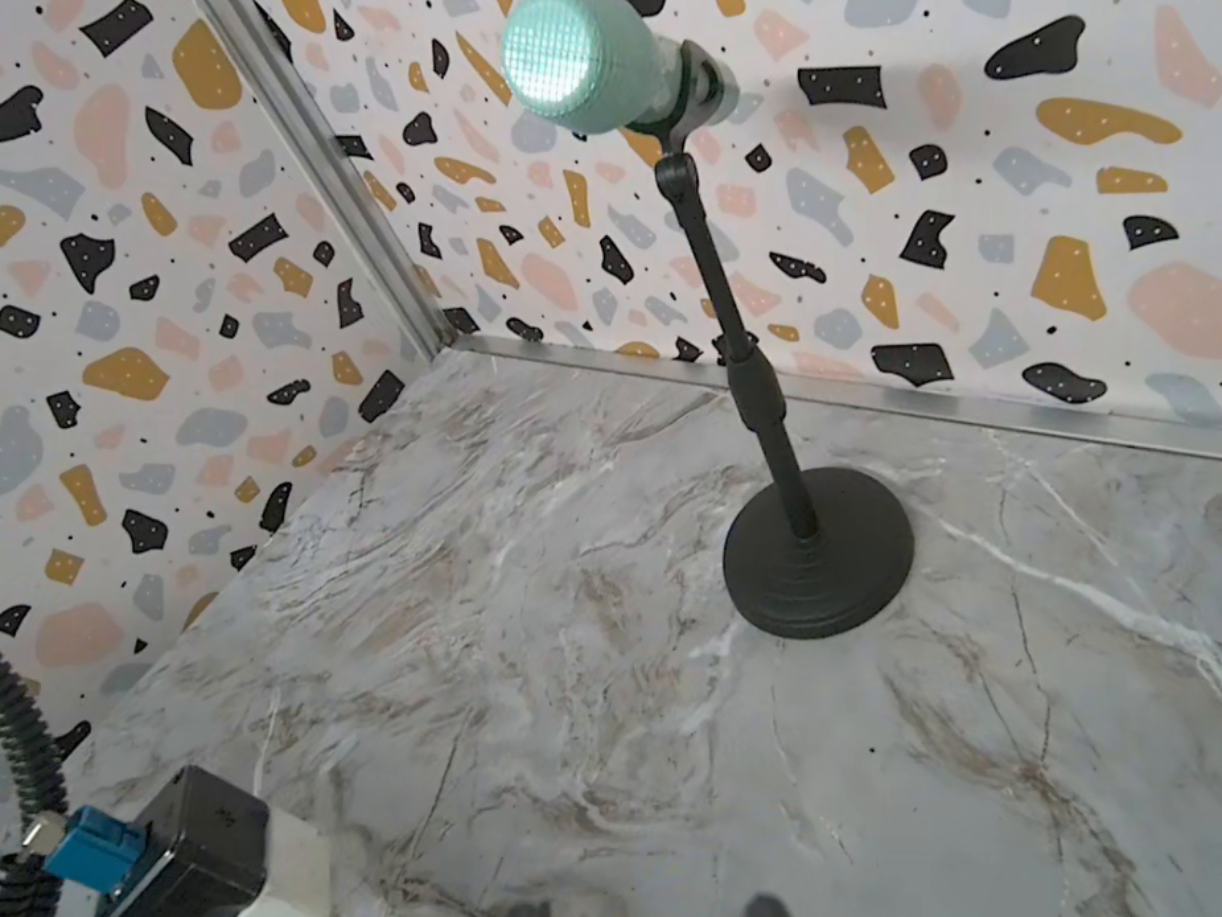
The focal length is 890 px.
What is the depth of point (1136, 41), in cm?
41.9
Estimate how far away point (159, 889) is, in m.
0.20
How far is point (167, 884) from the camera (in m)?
0.20
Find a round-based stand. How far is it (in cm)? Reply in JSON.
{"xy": [810, 587], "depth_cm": 51.0}
